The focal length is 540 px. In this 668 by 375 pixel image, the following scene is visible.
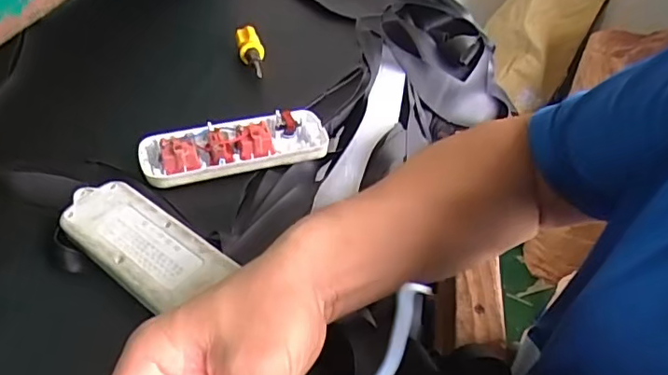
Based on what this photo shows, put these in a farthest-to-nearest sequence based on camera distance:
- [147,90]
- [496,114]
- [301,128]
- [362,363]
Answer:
1. [147,90]
2. [496,114]
3. [301,128]
4. [362,363]

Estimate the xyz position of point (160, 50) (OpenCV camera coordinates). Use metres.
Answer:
(-0.272, -0.215, 0.851)

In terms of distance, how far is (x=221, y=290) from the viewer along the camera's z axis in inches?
9.63

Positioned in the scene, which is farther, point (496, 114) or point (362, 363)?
point (496, 114)

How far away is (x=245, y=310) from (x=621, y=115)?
234mm

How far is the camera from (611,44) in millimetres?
1661

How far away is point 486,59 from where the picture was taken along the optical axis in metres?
0.723

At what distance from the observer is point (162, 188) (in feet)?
1.455

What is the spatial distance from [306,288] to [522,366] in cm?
22.2

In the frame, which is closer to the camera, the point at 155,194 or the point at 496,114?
the point at 155,194

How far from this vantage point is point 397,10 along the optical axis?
75.7 centimetres

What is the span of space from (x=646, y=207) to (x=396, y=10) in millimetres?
545

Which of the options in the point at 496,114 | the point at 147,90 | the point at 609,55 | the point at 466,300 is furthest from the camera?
the point at 609,55

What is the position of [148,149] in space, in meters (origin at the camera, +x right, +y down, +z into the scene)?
(-0.159, -0.032, 0.465)

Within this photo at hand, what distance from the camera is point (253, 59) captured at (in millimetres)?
591

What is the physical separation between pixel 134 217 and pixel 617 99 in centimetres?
32.4

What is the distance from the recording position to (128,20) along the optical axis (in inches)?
31.64

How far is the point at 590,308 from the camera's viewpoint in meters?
0.269

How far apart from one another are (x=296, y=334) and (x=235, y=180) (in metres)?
0.247

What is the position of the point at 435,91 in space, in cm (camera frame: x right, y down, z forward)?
(12.7, -12.0, 68.0)

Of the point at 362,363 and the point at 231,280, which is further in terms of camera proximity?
the point at 362,363

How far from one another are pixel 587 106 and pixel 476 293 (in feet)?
0.567

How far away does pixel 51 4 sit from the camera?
51.3cm
